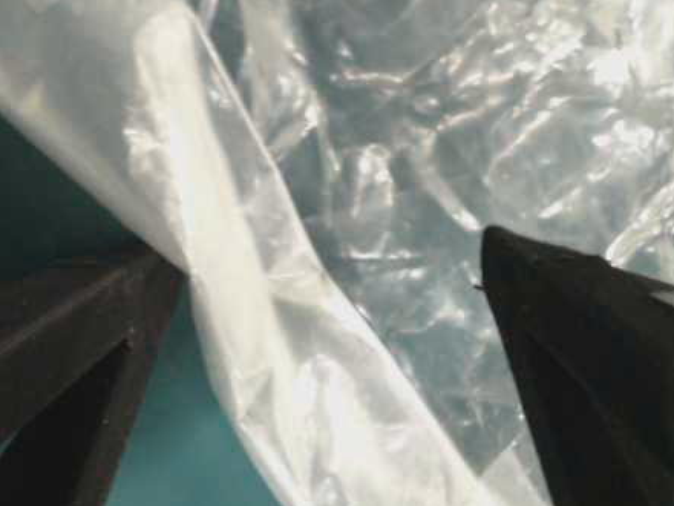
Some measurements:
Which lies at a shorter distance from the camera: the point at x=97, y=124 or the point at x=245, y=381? Pretty sure it's the point at x=97, y=124.
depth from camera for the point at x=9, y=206 Looks like 131mm.
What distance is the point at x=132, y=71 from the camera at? Close to 147mm.
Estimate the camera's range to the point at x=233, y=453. Roughly 150mm.
